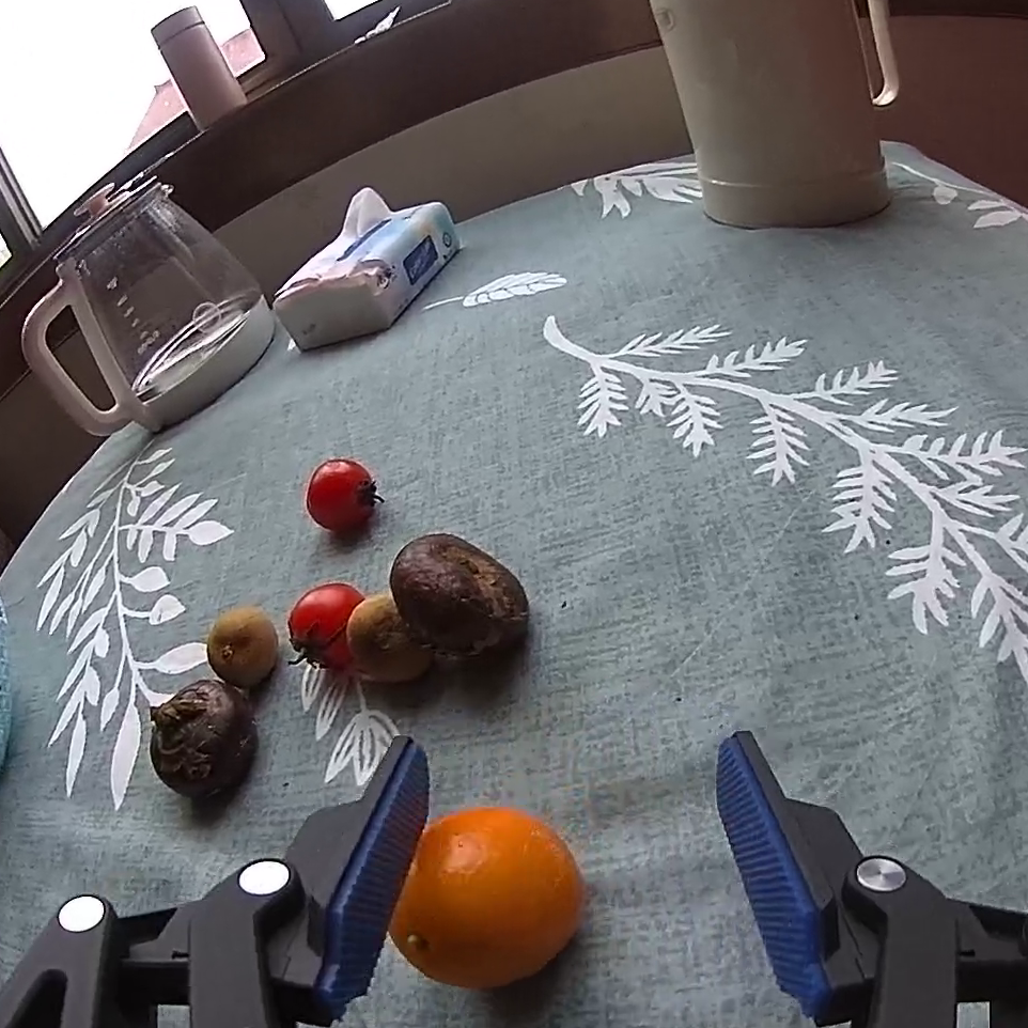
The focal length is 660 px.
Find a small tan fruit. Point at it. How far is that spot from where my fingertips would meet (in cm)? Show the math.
Where the fingertips would meet: pixel (577, 763), depth ≈ 12.9 cm
Small tan fruit: pixel (387, 637), depth ≈ 18.3 cm
Ahead = object depth − fingertip depth = 18.3 − 12.9 = 5.4 cm
Right of the fingertips ≈ -5.4 cm
Down from the fingertips ≈ -2.1 cm
Straight-line distance = √(ahead² + right² + down²) = √(5.4² + (-5.4)² + (-2.1)²) = 7.9 cm
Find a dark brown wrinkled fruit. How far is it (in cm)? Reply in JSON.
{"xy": [458, 594], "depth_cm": 16.8}
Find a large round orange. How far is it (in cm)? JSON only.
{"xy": [491, 897], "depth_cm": 11.0}
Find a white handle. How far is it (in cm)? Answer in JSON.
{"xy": [42, 353], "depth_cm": 35.7}
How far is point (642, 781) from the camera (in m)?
0.15
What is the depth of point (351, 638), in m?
0.19
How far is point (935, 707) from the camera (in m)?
0.13
